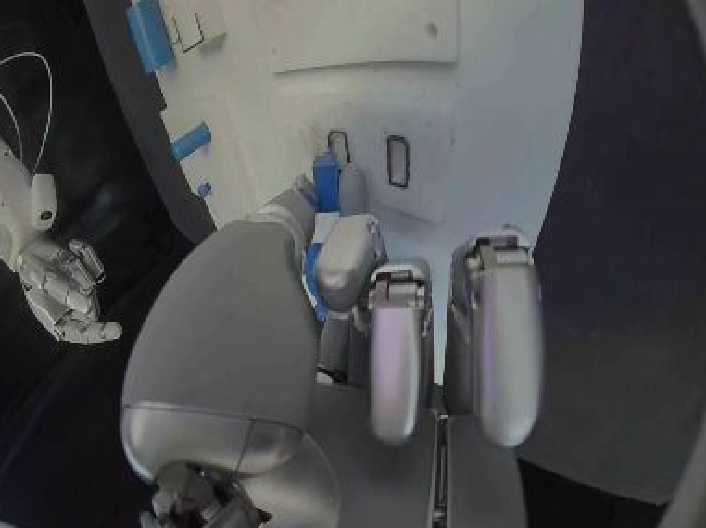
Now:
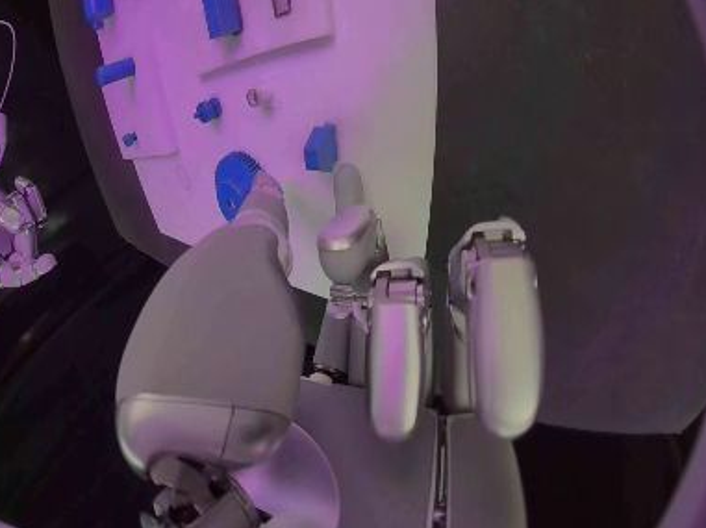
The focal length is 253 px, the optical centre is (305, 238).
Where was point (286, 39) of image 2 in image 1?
[396, 203]
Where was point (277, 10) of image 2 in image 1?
[391, 176]
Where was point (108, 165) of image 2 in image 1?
[169, 180]
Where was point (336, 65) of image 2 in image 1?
[438, 235]
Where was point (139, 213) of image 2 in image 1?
[205, 231]
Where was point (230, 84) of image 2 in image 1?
hidden
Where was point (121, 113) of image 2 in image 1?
[190, 160]
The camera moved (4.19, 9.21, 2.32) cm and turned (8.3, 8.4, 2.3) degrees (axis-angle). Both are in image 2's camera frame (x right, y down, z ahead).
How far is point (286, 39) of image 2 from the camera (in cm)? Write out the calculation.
In image 1: (396, 203)
Lens distortion: too large to triangulate
Depth by eye ≈ 12.5 cm
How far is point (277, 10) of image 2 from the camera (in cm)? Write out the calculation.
In image 1: (391, 176)
Lens distortion: too large to triangulate
Depth by eye ≈ 11.7 cm
